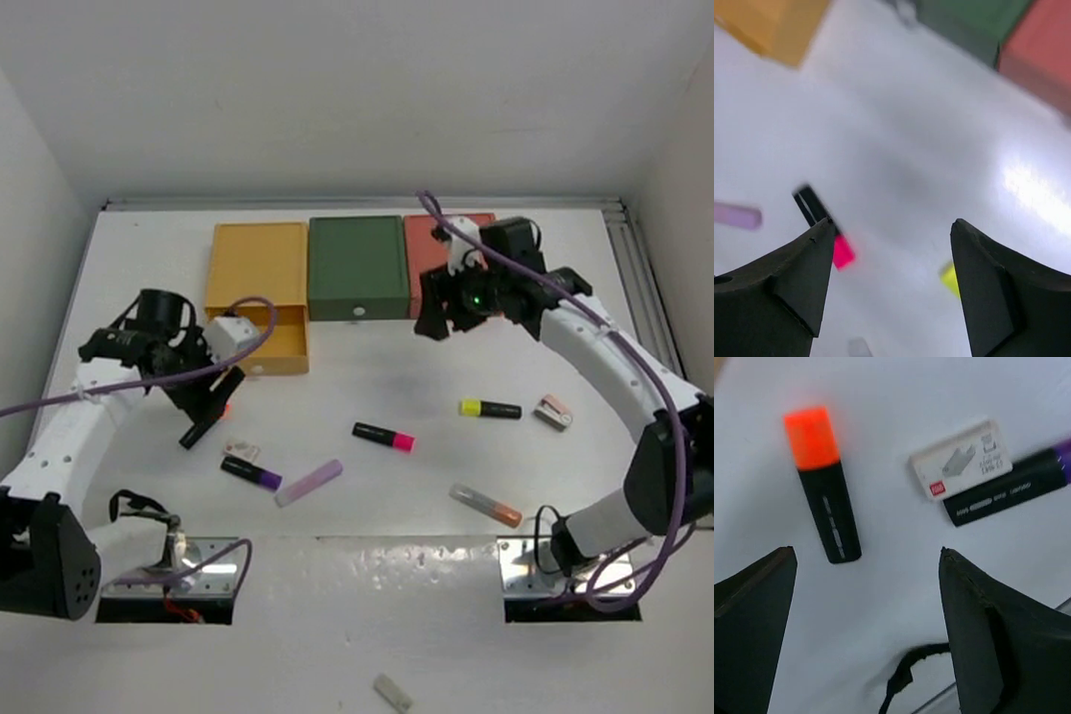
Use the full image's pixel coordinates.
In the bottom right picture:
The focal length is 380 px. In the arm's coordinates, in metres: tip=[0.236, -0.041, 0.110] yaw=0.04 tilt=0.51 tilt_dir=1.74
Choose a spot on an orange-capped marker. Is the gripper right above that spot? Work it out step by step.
Orange-capped marker: pixel (822, 485)
Spot straight below the gripper: (880, 481)
Offset right in the picture ≈ -0.034 m
Offset up in the picture ≈ 0.002 m
Picture right, in the arm's axes = (cos(yaw), sin(yaw)) = (cos(0.04), sin(0.04)) = (0.999, 0.040)
Picture up, in the arm's axes = (-sin(yaw), cos(yaw)) = (-0.040, 0.999)
Move = offset right * picture right + offset up * picture up = -0.034 * (0.999, 0.040) + 0.002 * (-0.040, 0.999) = (-0.034, 0.001) m
Goal = tip + move = (0.236, -0.041) + (-0.034, 0.001) = (0.202, -0.040) m
Distance to move = sqrt((-0.034)^2 + 0.001^2) = 0.034 m
Lined up (within 0.02 m)? 0.034 >= 0.02, so no
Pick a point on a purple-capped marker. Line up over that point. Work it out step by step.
Purple-capped marker: pixel (1031, 476)
Spot straight below the gripper: (880, 481)
Offset right in the picture ≈ 0.092 m
Offset up in the picture ≈ 0.007 m
Picture right, in the arm's axes = (cos(yaw), sin(yaw)) = (cos(0.04), sin(0.04)) = (0.999, 0.040)
Picture up, in the arm's axes = (-sin(yaw), cos(yaw)) = (-0.040, 0.999)
Move = offset right * picture right + offset up * picture up = 0.092 * (0.999, 0.040) + 0.007 * (-0.040, 0.999) = (0.092, 0.011) m
Goal = tip + move = (0.236, -0.041) + (0.092, 0.011) = (0.328, -0.030) m
Distance to move = sqrt(0.092^2 + 0.011^2) = 0.093 m
Lined up before the move (within 0.02 m)? 0.093 >= 0.02, so no
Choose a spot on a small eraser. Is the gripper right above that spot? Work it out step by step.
Small eraser: pixel (959, 460)
Spot straight below the gripper: (880, 481)
Offset right in the picture ≈ 0.048 m
Offset up in the picture ≈ 0.018 m
Picture right, in the arm's axes = (cos(yaw), sin(yaw)) = (cos(0.04), sin(0.04)) = (0.999, 0.040)
Picture up, in the arm's axes = (-sin(yaw), cos(yaw)) = (-0.040, 0.999)
Move = offset right * picture right + offset up * picture up = 0.048 * (0.999, 0.040) + 0.018 * (-0.040, 0.999) = (0.047, 0.020) m
Goal = tip + move = (0.236, -0.041) + (0.047, 0.020) = (0.283, -0.021) m
Distance to move = sqrt(0.047^2 + 0.020^2) = 0.051 m
Lined up (within 0.02 m)? 0.051 >= 0.02, so no
